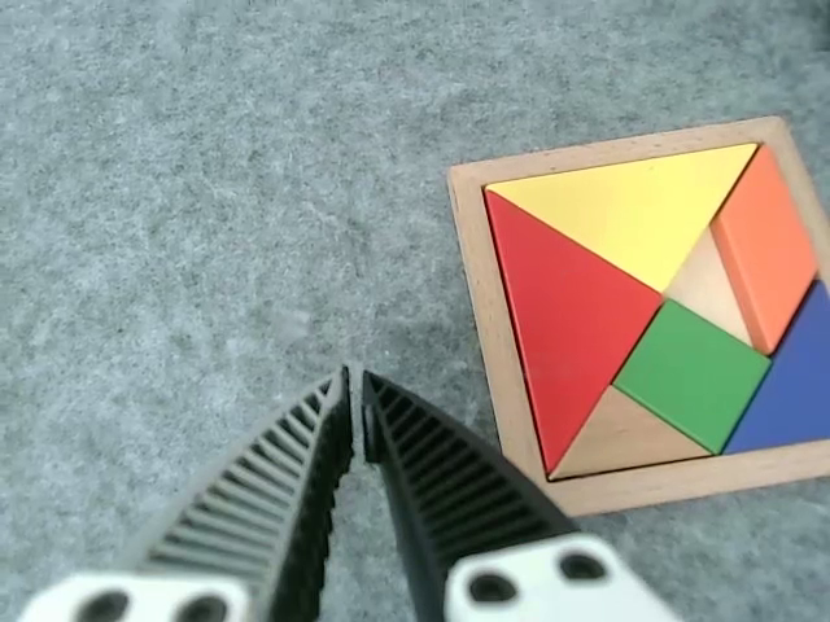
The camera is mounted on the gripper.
### Which way should the large yellow triangle at (641,213) slide to reach the nearer side edge of the photo, left or right?
right

### Would you be wrong to say the green square is in neither the centre nor the left of the picture?
no

